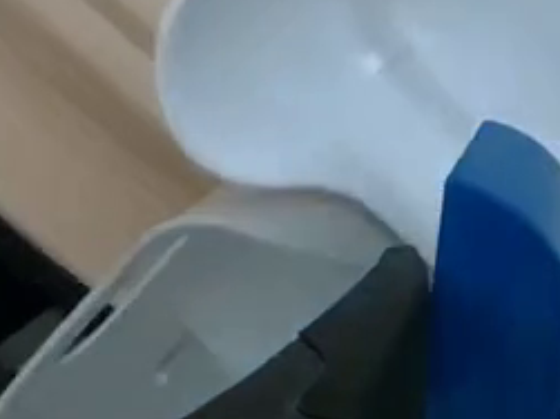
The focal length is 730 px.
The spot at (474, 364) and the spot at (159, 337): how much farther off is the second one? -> 167mm.
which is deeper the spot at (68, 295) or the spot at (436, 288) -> The spot at (68, 295).
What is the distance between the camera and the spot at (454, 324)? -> 97mm.
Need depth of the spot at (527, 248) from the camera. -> 91mm.
